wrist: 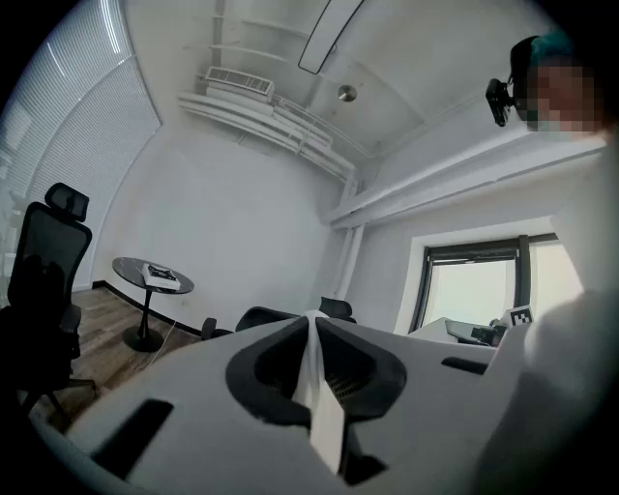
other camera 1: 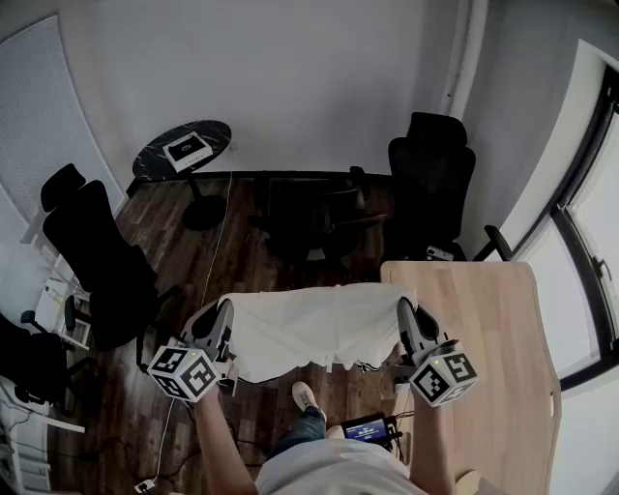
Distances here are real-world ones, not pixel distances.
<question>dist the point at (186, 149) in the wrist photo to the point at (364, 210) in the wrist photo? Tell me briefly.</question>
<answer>Roughly 2.62 meters in a straight line.</answer>
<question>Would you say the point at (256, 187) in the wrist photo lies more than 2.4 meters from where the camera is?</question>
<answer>no</answer>
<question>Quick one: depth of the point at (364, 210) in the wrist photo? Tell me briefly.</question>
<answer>Looks like 1.61 meters.</answer>
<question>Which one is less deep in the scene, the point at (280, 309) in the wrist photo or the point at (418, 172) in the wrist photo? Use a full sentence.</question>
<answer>The nearer one is the point at (418, 172) in the wrist photo.</answer>
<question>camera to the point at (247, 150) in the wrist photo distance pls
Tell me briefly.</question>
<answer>Around 1.88 meters.</answer>
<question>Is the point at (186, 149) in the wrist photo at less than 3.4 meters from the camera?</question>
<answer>yes</answer>
